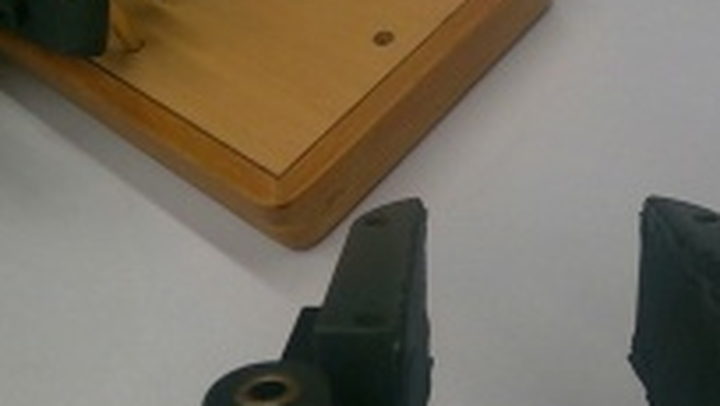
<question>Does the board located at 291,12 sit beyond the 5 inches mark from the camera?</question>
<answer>yes</answer>
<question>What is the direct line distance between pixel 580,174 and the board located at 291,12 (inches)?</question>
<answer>Close to 3.9 inches.</answer>
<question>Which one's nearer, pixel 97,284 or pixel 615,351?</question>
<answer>Pixel 615,351 is nearer.</answer>
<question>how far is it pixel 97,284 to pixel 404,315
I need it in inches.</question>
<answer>Somewhere around 6.3 inches.</answer>
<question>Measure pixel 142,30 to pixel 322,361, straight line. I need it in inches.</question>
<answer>They're about 7.6 inches apart.</answer>
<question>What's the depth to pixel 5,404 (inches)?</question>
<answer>That's 8.0 inches.</answer>
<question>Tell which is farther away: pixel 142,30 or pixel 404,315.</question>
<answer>It's pixel 142,30.</answer>
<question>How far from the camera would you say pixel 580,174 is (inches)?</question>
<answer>Roughly 7.9 inches from the viewpoint.</answer>
